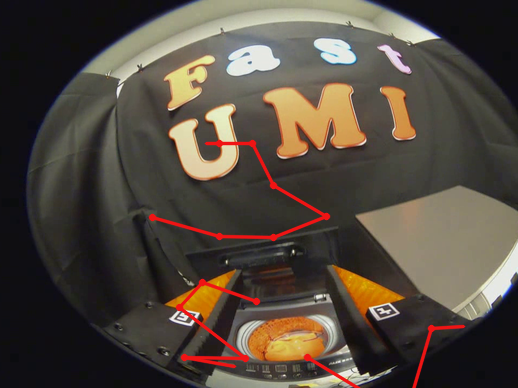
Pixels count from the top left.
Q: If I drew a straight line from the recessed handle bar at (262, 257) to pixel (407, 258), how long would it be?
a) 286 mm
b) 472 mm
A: a) 286 mm
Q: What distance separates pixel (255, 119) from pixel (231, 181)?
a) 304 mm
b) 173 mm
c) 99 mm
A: a) 304 mm
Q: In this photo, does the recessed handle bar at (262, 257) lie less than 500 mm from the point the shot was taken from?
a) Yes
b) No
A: a) Yes
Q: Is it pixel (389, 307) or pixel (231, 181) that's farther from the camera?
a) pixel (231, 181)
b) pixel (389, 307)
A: a) pixel (231, 181)
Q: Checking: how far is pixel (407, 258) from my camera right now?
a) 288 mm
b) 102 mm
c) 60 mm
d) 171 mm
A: d) 171 mm
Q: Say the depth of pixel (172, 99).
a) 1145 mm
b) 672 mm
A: b) 672 mm
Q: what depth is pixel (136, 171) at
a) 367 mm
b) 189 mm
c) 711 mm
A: c) 711 mm
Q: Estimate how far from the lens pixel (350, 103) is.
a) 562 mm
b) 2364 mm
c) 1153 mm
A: a) 562 mm
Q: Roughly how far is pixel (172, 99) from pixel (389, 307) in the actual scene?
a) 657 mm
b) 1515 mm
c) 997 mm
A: c) 997 mm
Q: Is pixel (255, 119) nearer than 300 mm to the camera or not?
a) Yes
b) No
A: b) No
